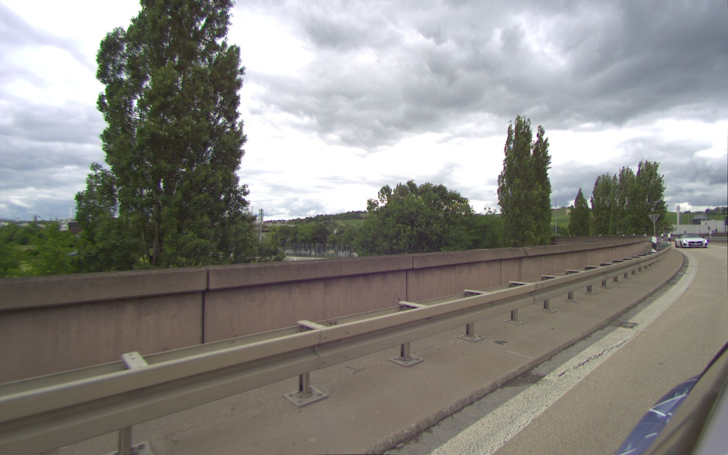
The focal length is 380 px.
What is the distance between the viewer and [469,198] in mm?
52516

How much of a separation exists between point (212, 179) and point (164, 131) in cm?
215

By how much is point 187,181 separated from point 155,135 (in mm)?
2442

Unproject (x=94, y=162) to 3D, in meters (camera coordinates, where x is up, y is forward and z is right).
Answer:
(2.04, 13.16, -9.27)

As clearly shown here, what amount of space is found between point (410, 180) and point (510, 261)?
44.8 m

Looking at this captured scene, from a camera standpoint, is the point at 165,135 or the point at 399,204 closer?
the point at 165,135

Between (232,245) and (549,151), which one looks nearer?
(232,245)

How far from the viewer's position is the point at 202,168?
13.7m

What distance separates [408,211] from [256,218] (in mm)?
27063

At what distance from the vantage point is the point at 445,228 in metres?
44.5

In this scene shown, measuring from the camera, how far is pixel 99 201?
1359 cm

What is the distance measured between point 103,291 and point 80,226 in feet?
8.30

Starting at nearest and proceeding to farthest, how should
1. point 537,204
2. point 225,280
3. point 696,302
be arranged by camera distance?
point 696,302 → point 225,280 → point 537,204

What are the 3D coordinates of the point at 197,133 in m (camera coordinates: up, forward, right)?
(3.11, 13.50, -5.80)

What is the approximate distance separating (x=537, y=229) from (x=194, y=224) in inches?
1502

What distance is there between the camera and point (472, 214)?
46870mm

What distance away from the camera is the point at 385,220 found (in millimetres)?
46044

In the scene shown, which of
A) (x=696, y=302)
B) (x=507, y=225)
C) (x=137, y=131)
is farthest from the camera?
(x=507, y=225)

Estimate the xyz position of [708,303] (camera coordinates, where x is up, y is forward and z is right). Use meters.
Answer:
(-1.59, 7.70, 7.15)

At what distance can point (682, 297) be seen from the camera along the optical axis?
8528mm

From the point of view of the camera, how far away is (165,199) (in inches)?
567

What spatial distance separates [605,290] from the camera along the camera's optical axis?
881 centimetres

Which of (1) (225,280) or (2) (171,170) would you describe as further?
(1) (225,280)
